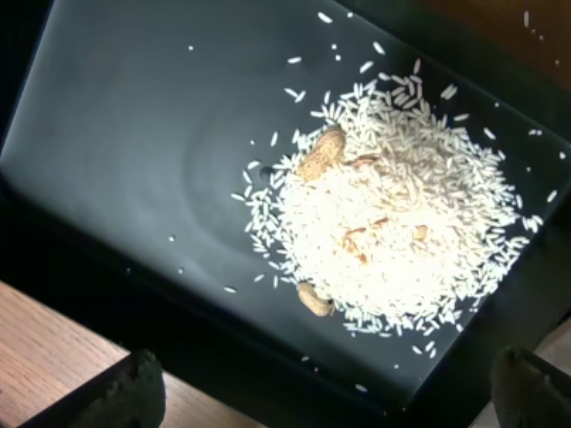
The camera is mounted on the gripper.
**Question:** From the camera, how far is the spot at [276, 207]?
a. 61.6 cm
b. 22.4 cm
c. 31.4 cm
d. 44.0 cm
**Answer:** b

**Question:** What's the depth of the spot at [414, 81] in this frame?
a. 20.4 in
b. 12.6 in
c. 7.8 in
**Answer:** c

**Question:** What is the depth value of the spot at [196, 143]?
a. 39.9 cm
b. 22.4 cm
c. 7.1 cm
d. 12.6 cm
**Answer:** b

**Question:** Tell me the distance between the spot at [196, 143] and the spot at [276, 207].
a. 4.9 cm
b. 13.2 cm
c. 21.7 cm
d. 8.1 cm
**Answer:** a

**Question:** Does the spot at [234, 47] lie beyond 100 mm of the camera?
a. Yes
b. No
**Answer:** a

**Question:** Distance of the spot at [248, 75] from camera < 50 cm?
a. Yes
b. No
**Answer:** a

